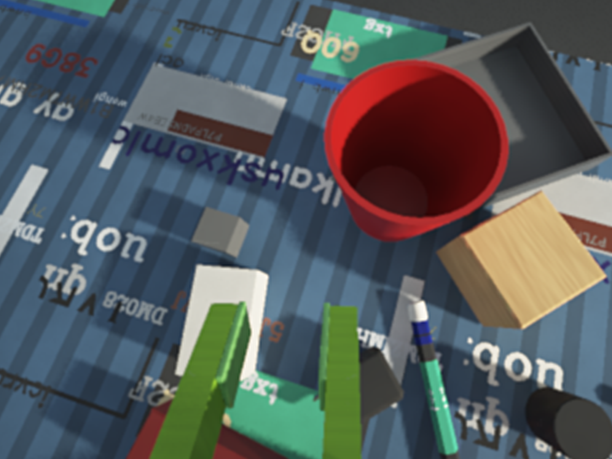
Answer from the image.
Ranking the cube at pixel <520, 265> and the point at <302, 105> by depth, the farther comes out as the point at <302, 105>.
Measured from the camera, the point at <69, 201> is 258 mm away.
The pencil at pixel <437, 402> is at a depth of 195 mm.
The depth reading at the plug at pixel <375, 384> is 188 mm.
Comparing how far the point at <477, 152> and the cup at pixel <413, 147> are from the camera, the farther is the cup at pixel <413, 147>.
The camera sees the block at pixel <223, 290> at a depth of 203 mm.
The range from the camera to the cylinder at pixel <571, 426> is 168 mm.
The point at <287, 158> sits 248 mm from the camera.
